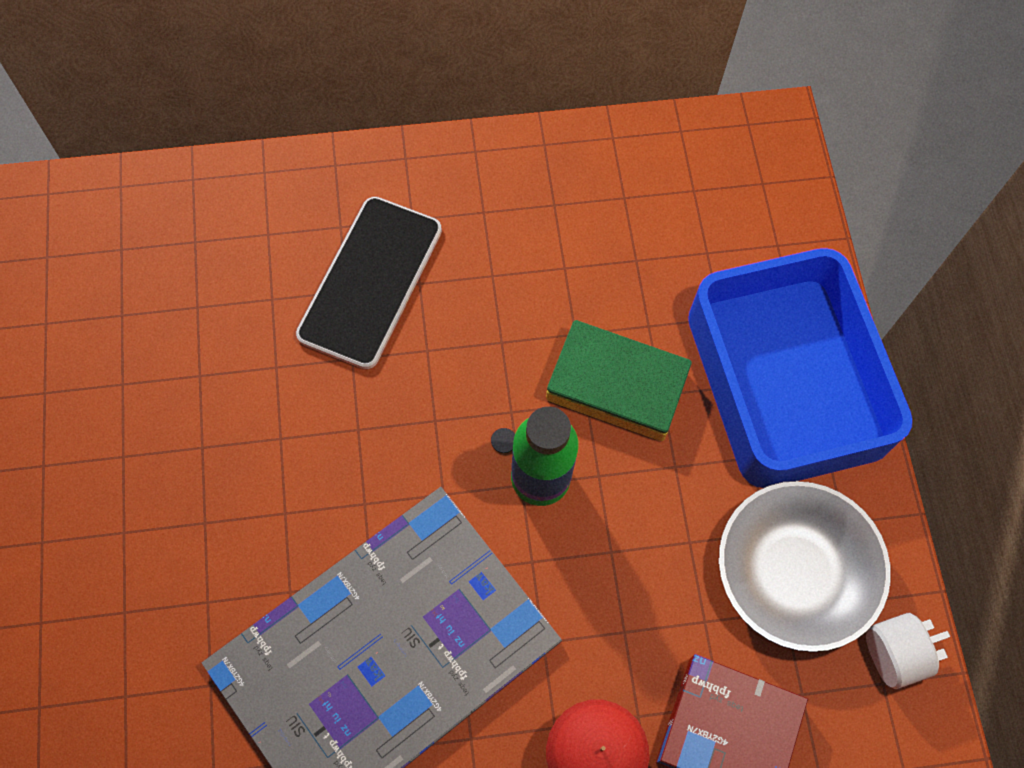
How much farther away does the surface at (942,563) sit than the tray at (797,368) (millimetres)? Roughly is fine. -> ~620 mm.
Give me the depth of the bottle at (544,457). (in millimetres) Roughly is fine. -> ~791 mm.
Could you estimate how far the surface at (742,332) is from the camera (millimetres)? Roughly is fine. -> ~931 mm.
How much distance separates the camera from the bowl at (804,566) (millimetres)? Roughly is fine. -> ~861 mm.
